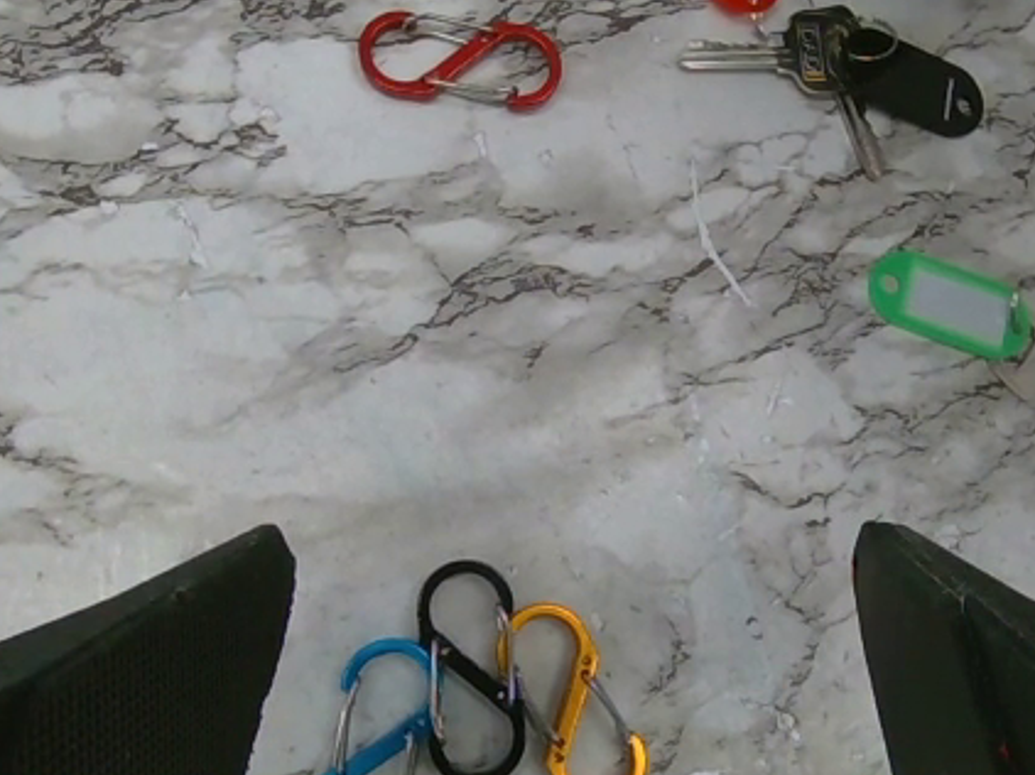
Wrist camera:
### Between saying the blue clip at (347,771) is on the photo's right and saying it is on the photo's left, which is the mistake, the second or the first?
the first

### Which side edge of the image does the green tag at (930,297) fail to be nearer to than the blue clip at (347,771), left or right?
left

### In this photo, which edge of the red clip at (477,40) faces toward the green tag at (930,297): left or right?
right

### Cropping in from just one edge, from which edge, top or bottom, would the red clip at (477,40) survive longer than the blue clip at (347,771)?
bottom

